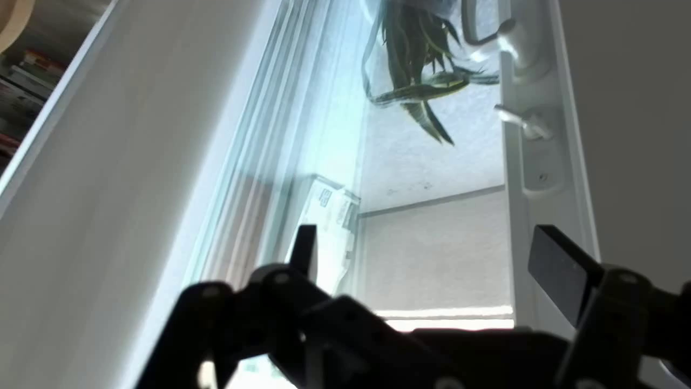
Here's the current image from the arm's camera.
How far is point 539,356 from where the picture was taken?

88 mm

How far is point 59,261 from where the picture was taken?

432 mm

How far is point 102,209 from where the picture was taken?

463 mm

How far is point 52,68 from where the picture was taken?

2259 mm

